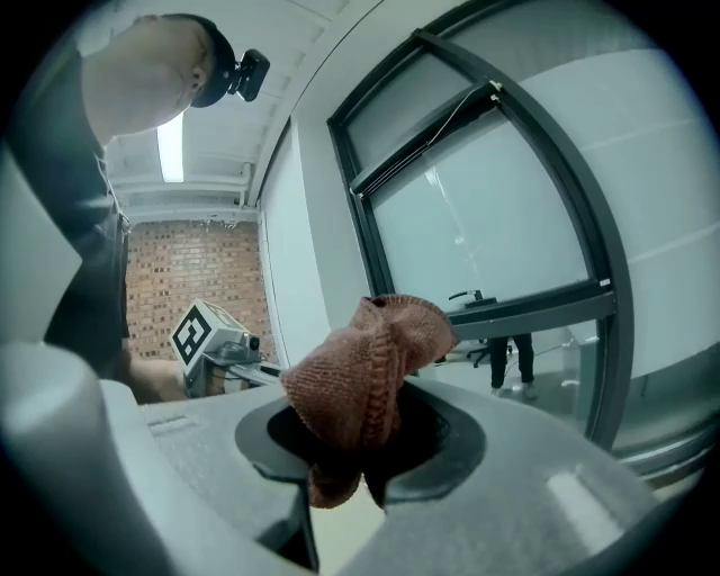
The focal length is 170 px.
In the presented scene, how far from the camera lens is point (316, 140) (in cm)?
92.5

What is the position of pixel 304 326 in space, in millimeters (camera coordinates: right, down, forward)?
(-319, 213, 910)

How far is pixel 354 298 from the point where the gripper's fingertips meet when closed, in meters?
0.694

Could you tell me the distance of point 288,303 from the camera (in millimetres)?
1104

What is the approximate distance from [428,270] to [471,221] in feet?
0.922

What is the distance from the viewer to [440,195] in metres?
0.653

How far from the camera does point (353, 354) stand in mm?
76

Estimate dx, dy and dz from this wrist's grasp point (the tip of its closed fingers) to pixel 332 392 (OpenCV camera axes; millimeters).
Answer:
(-6, -8, -39)

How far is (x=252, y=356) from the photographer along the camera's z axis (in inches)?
6.96

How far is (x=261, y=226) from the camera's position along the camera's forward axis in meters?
1.622

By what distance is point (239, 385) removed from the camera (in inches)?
5.29

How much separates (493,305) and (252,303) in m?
1.997

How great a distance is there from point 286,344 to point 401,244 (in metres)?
1.132

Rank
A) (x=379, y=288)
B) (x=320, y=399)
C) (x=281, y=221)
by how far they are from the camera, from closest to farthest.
(x=320, y=399)
(x=379, y=288)
(x=281, y=221)

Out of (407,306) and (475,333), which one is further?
(475,333)

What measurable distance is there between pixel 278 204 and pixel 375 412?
4.992 feet

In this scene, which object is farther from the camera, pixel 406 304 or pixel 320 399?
pixel 406 304

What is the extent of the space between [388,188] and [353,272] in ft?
1.651

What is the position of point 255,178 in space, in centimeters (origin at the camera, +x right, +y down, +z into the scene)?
(-117.0, -122.4, 151.5)

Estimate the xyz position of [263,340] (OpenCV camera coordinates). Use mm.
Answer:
(-1034, 546, 1618)

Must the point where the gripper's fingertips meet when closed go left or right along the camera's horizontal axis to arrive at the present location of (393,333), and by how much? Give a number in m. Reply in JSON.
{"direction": "right", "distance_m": 0.023}

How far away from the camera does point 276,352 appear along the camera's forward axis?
163.8cm

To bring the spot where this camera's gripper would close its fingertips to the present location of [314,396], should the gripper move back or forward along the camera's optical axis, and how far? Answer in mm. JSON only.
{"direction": "back", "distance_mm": 41}

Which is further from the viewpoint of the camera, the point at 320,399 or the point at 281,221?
the point at 281,221

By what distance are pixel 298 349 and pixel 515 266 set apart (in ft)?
3.946

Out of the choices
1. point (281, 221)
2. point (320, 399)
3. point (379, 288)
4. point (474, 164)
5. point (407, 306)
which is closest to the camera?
point (320, 399)

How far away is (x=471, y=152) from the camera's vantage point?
517 mm
